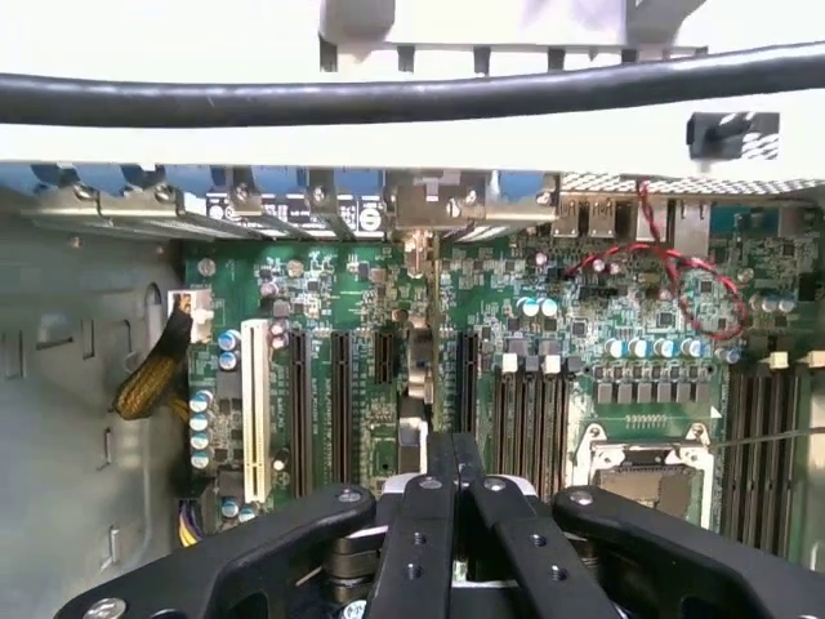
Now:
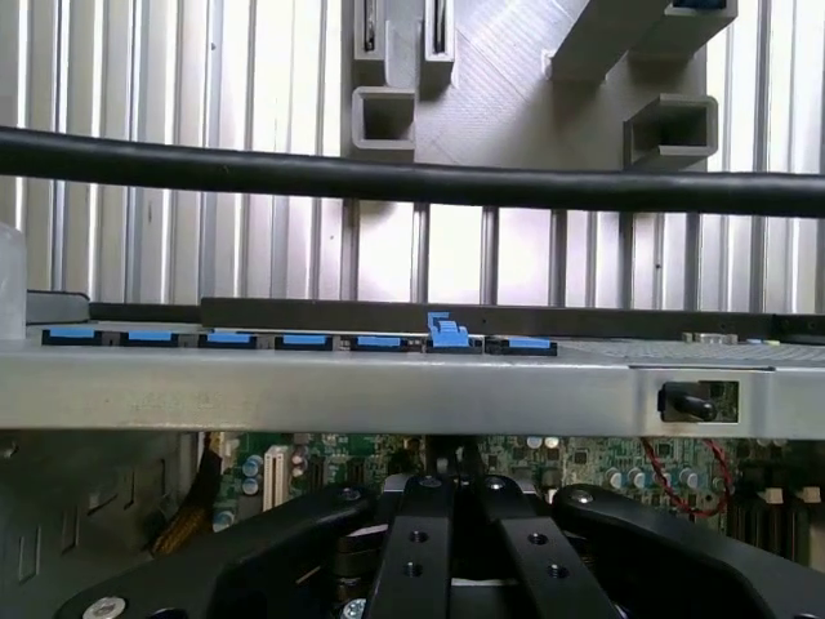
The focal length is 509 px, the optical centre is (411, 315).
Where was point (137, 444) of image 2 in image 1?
[94, 292]
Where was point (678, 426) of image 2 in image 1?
[706, 166]
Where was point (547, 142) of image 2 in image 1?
out of view
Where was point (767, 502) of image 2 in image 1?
[771, 366]
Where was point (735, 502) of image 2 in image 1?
[738, 369]
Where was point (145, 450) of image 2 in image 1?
[105, 302]
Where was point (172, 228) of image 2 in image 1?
hidden
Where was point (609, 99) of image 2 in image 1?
out of view
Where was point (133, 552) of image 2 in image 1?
[98, 410]
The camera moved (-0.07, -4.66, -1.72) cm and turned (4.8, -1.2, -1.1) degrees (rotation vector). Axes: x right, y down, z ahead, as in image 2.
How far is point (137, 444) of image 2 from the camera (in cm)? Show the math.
Same point in image 1: (94, 292)
Lens distortion: small
Without the rotation = (94, 292) rotated by (-4.8, 1.2, 1.1) degrees = (109, 329)
Shift in y = 329 - 444 = -115 px
Pixels from centre = 329 - 315 = 14 px
Depth = (focal length * move down - pixels from centre * move ahead) / shift = (509 * (-4.66) - 14 * (-1.72)) / (-115) = (-2371.94 - (-24.08)) / (-115) = -2347.86 / (-115) = 20.4 cm
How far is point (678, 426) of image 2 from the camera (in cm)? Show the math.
Same point in image 1: (706, 166)
Lens distortion: small
Without the rotation = (706, 166) rotated by (-4.8, 1.2, 1.1) degrees = (717, 215)
Shift in y = 215 - 426 = -211 px
Pixels from centre = 215 - 315 = -100 px
Depth = (focal length * move down - pixels from centre * move ahead) / shift = (509 * (-4.66) - (-100) * (-1.72)) / (-211) = (-2371.94 - 172) / (-211) = -2543.94 / (-211) = 12.1 cm
